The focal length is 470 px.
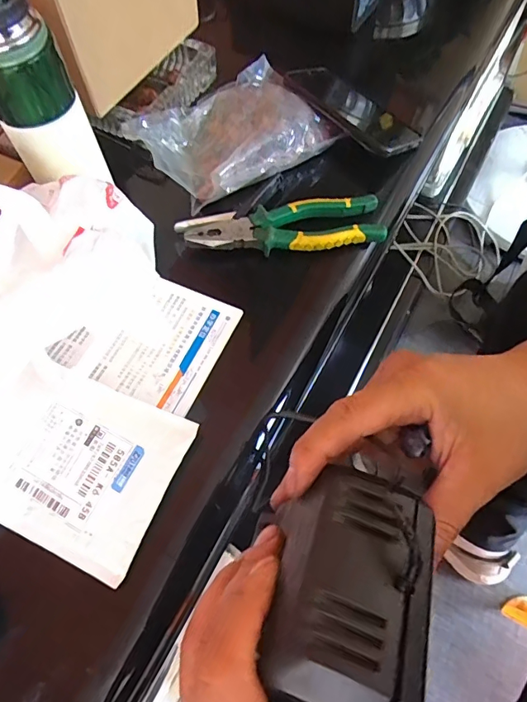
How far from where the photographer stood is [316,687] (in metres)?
0.16

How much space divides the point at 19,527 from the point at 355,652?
0.29 m

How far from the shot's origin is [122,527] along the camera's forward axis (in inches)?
13.39

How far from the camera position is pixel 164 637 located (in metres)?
0.68

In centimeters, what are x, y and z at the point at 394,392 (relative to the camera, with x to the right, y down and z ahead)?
(6.2, 2.0, 22.1)

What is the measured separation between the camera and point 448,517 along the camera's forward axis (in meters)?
0.22

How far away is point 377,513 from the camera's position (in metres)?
0.20

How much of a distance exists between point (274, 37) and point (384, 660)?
0.75 meters

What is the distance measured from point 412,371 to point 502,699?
64.3 centimetres

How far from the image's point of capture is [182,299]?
1.432ft

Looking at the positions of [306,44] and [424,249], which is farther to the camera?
[424,249]

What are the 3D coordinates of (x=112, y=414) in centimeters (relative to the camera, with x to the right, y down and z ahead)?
(-12.0, 5.0, 37.1)

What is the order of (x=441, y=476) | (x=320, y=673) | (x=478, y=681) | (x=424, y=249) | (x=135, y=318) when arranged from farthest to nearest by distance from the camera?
(x=424, y=249) → (x=478, y=681) → (x=135, y=318) → (x=441, y=476) → (x=320, y=673)

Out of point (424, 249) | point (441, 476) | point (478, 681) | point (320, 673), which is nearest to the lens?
point (320, 673)

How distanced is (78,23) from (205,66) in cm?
19.3

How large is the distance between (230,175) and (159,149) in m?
0.08

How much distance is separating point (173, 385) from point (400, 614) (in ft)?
0.88

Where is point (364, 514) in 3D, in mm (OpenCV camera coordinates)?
(43, 69, 197)

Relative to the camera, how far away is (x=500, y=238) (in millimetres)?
900

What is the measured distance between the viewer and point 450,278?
865 millimetres

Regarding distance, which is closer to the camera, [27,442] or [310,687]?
[310,687]

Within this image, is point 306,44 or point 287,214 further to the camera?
point 306,44

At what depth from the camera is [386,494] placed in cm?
20.4
